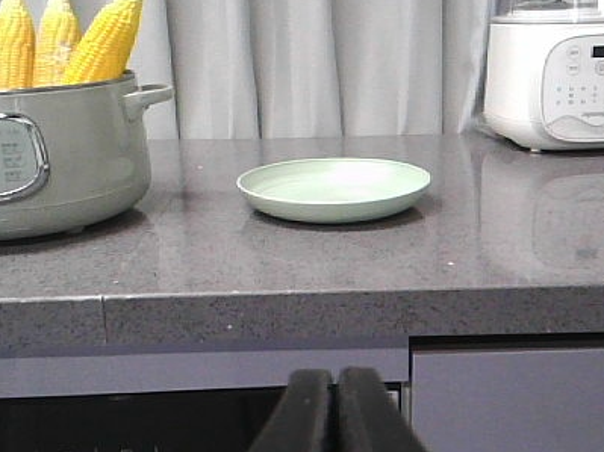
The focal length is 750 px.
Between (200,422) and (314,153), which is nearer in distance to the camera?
(200,422)

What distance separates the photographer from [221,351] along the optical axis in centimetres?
57.6

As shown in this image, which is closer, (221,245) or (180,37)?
(221,245)

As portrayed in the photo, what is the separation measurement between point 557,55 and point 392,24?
0.284m

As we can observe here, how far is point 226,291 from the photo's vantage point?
21.81 inches

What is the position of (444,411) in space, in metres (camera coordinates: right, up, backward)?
(0.113, -0.148, -0.589)

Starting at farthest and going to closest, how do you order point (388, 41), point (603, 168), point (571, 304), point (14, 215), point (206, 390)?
1. point (388, 41)
2. point (603, 168)
3. point (14, 215)
4. point (206, 390)
5. point (571, 304)

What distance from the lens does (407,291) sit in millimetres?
546

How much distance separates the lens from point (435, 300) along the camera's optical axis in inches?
21.59

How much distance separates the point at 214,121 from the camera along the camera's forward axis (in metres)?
1.161

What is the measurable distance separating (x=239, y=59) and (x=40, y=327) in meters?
0.648

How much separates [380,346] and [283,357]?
7.5 cm

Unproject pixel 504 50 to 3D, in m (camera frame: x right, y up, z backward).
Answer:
(0.267, 0.231, -0.983)

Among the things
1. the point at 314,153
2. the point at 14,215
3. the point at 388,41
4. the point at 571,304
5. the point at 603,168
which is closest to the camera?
the point at 571,304

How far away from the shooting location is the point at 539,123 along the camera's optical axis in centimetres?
94.2

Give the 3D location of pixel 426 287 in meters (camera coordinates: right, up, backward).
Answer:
(0.091, -0.046, -0.548)

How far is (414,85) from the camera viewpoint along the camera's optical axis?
112.5 cm

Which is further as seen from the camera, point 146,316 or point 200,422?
point 200,422

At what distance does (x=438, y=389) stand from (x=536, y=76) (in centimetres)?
50.1

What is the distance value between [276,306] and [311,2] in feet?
2.163

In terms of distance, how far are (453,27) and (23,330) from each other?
79.1 cm

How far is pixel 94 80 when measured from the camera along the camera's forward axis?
0.703 m

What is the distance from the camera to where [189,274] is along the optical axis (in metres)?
0.590
